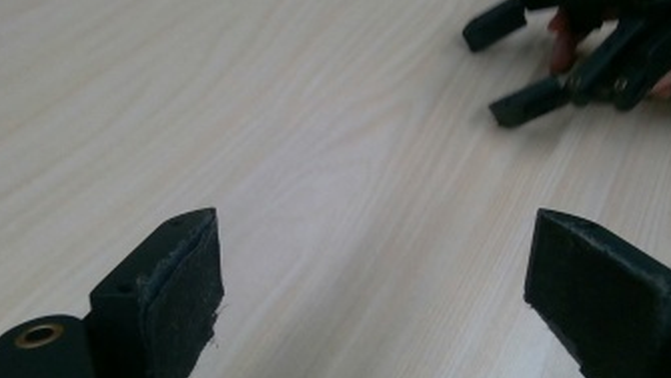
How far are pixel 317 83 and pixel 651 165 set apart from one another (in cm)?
21.9

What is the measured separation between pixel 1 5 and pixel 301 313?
292mm

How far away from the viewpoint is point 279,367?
7.40 inches

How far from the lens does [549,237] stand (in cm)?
9.1

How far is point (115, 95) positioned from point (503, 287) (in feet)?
0.810

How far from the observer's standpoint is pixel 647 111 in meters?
0.300

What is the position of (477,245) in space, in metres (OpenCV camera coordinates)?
(0.076, 0.030, 0.231)

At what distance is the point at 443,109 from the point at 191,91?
16.0 centimetres

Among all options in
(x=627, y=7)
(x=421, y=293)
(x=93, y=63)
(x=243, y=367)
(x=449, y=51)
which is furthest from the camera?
(x=449, y=51)

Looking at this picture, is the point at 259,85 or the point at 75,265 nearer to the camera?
the point at 75,265

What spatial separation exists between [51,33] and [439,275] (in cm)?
28.8

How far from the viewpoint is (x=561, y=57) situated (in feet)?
1.015

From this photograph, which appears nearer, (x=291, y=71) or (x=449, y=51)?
(x=291, y=71)

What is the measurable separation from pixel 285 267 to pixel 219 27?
0.186 m

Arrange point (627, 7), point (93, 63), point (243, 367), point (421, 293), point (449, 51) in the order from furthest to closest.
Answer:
point (449, 51) → point (93, 63) → point (627, 7) → point (421, 293) → point (243, 367)

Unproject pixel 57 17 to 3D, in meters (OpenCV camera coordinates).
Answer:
(-0.187, -0.115, 0.296)

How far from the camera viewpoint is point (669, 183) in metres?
0.266

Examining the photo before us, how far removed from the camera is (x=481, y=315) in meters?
0.210

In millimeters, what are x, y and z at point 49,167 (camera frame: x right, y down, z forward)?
(-153, -12, 231)

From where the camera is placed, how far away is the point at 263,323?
0.198m

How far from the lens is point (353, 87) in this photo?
28.9cm

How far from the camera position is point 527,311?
21.3cm

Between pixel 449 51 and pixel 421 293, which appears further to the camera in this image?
pixel 449 51
